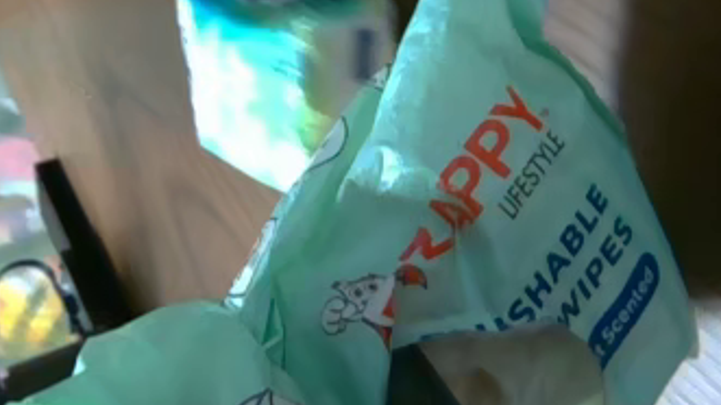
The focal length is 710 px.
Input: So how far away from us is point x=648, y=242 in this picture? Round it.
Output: That's 11 cm.
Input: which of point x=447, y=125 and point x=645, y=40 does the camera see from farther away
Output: Point x=645, y=40, I'd say.
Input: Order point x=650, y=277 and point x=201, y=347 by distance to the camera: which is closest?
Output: The nearer one is point x=201, y=347.
